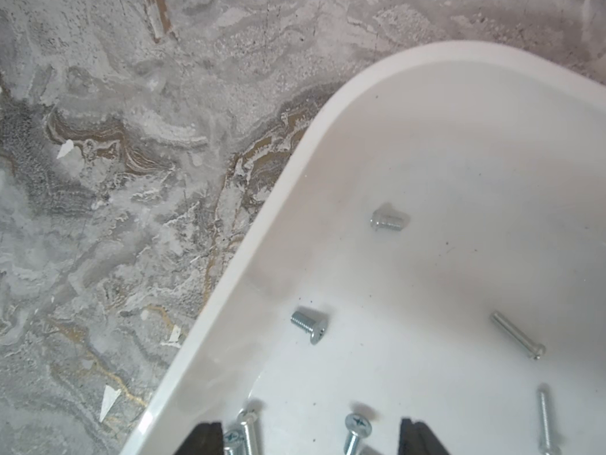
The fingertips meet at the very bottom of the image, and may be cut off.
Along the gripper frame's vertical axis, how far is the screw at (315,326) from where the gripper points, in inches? Down: 1.2 inches.
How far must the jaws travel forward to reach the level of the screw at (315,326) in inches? About 3.0 inches.
